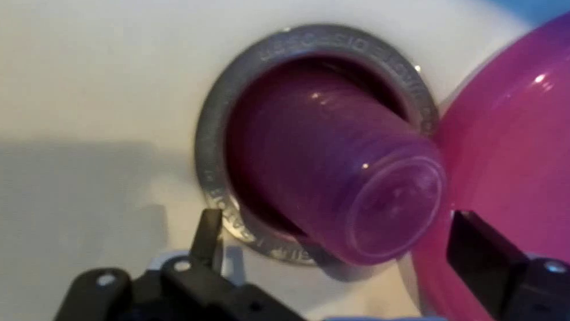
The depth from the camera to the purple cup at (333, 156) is 16.4 centimeters.
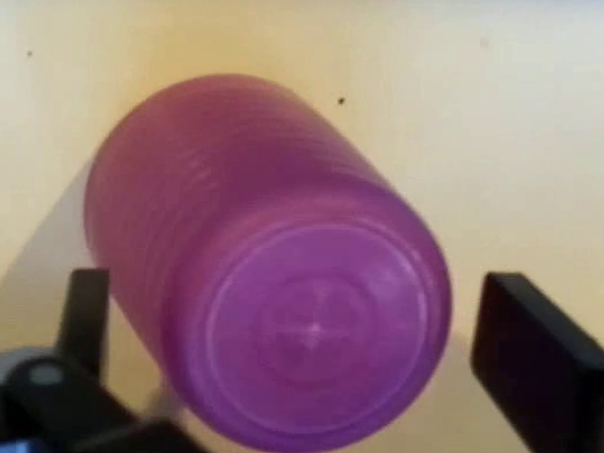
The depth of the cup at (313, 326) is 15.5 centimeters.
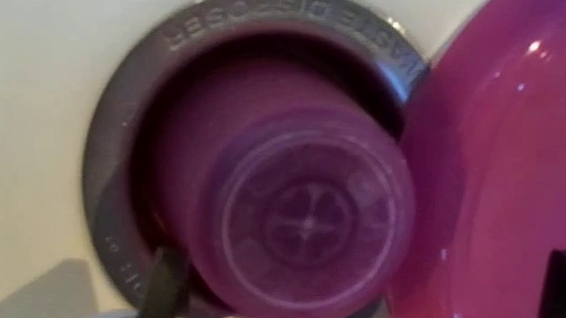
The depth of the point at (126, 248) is 18.8 centimeters.
